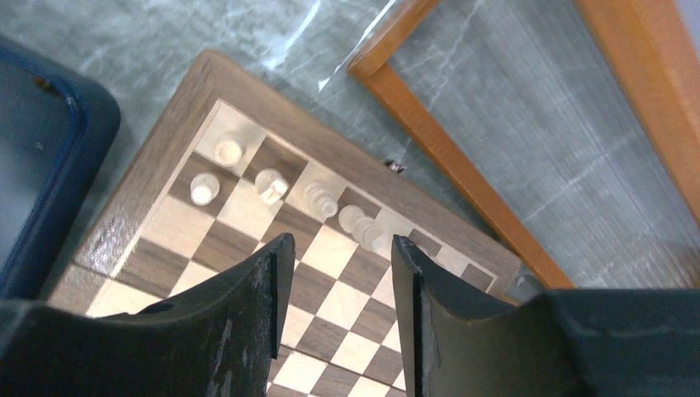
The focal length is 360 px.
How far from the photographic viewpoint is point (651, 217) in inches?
15.01

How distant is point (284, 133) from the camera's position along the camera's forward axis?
0.726ft

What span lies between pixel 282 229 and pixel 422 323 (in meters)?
0.164

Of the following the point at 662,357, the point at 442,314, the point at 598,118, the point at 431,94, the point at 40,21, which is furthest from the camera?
the point at 598,118

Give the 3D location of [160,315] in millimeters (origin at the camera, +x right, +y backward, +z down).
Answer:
(-38, -68, 23)

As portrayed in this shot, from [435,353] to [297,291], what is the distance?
187 millimetres

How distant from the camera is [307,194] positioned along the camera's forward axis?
0.230 m

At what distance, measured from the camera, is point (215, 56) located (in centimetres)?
20.1

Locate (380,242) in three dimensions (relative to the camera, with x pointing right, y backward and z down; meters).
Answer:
(0.017, -0.254, 0.032)

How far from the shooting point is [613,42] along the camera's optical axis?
29.6cm

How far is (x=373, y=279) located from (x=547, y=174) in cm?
19.1

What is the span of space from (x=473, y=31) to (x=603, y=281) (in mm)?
301

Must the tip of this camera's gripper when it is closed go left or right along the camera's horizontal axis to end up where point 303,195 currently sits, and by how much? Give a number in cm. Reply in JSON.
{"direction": "left", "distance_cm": 2.9}

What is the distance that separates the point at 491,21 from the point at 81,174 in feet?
0.956

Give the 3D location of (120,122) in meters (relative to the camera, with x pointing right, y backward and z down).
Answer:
(-0.143, -0.214, -0.044)

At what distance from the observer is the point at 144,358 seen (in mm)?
51

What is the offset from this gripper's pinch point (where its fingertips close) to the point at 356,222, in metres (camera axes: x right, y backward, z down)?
(0.005, -0.080, -0.003)

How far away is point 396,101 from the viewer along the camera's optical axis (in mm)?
239

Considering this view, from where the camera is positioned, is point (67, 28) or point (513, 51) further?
point (513, 51)

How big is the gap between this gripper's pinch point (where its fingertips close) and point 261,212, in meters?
0.095

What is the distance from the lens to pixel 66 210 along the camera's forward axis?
192 millimetres

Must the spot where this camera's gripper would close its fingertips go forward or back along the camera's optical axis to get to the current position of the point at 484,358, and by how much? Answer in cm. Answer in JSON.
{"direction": "back", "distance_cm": 9.7}

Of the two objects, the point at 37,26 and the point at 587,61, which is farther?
the point at 587,61

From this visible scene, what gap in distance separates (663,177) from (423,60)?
0.990 feet

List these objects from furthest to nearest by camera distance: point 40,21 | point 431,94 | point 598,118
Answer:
1. point 598,118
2. point 431,94
3. point 40,21

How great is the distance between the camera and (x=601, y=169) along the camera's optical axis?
1.127 ft

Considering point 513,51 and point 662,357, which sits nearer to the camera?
point 662,357
